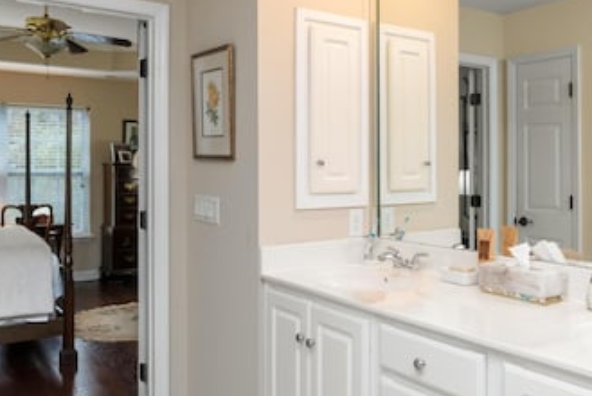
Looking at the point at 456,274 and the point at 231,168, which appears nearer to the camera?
the point at 456,274

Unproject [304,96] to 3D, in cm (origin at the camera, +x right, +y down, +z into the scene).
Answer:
(4, -43, 258)

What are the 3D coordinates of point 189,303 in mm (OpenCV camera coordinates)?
(-495, 500, 3093)

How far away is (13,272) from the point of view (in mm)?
4451

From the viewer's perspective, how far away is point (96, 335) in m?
5.04

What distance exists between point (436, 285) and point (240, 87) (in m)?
1.13

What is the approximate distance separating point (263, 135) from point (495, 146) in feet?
3.02

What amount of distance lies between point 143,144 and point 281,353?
4.22 feet

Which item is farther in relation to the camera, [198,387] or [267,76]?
[198,387]

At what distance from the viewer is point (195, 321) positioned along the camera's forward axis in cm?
304

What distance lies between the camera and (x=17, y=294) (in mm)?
4435

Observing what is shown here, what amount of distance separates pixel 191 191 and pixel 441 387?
170 cm

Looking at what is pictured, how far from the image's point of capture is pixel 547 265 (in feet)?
6.62

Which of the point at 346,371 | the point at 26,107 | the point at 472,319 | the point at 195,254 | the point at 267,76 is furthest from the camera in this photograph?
the point at 26,107

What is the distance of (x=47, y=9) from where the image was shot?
15.4ft

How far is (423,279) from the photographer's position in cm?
242

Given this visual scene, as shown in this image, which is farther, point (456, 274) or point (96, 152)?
point (96, 152)

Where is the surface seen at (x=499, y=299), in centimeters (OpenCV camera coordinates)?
(68, 34, 200)

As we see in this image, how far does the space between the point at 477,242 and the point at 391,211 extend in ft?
1.56

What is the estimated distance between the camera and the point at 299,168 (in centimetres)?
257

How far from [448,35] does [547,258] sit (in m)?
1.02

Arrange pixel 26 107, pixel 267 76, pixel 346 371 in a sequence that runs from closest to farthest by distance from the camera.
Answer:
pixel 346 371 → pixel 267 76 → pixel 26 107

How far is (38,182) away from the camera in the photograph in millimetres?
7276
